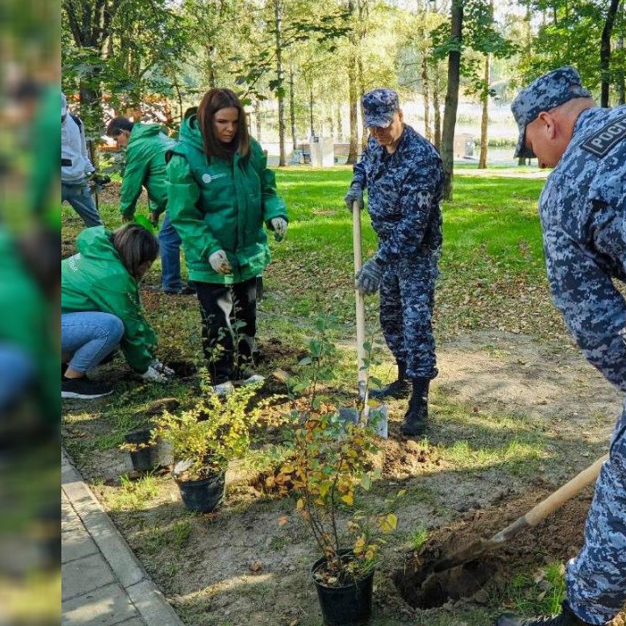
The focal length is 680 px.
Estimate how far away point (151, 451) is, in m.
4.04
